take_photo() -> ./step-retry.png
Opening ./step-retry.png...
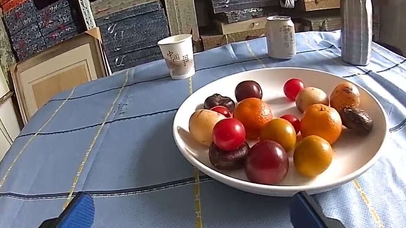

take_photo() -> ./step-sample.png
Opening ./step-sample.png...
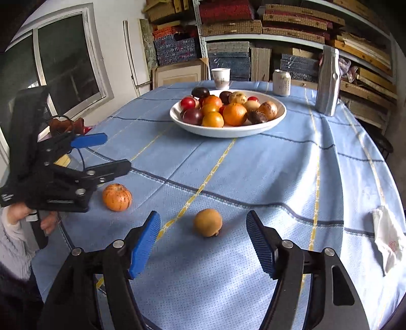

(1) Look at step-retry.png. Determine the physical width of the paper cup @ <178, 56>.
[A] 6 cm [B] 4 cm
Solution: [A]
